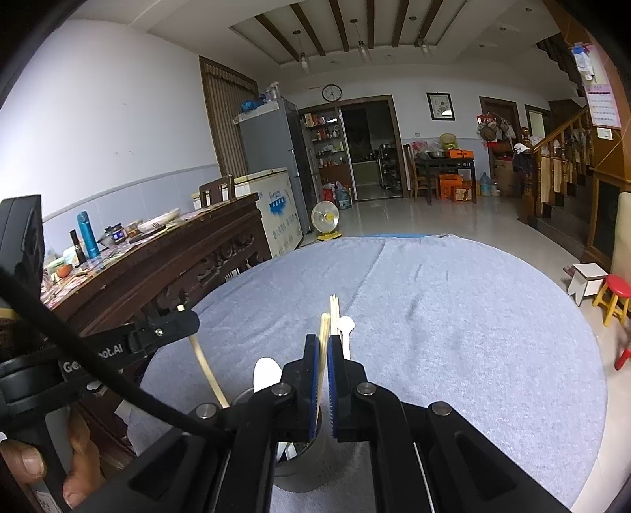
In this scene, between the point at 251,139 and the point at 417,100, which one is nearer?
the point at 251,139

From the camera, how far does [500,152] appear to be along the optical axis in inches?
124.24

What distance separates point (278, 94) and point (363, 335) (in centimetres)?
301.0

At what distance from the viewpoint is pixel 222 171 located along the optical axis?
2.247m

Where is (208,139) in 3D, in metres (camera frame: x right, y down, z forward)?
(-1.120, -1.389, 1.960)

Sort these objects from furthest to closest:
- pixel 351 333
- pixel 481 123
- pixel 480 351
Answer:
1. pixel 481 123
2. pixel 351 333
3. pixel 480 351

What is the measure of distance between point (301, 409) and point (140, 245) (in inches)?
20.79

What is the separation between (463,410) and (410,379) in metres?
0.080

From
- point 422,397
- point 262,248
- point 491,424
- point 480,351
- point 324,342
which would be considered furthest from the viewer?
point 262,248

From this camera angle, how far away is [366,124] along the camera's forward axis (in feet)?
12.912

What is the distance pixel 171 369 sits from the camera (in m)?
0.348

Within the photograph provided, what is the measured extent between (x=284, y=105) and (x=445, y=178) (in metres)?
2.747

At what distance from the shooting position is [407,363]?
0.289 m

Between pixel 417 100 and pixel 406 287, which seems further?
pixel 417 100

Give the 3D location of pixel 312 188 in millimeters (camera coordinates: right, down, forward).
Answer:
(-94, -1261, 3247)

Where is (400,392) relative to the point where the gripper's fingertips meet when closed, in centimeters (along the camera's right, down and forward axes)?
(9.4, 9.8, 12.3)

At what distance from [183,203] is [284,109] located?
63.44 inches

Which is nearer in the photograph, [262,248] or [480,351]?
[480,351]

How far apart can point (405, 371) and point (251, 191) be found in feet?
5.274

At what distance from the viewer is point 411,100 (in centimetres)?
321.8

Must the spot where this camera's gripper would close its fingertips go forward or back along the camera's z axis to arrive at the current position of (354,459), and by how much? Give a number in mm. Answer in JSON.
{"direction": "forward", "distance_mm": 60}

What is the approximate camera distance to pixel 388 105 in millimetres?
3406

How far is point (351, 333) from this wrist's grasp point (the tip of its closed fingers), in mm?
248

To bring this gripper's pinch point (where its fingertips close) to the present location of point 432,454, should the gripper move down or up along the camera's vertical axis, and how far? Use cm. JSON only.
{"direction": "down", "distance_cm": 1.8}

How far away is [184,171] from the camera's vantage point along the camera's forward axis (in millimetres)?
1690

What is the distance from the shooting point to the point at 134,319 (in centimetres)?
38.1

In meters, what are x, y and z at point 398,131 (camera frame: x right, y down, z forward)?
(1.399, -2.594, 3.576)
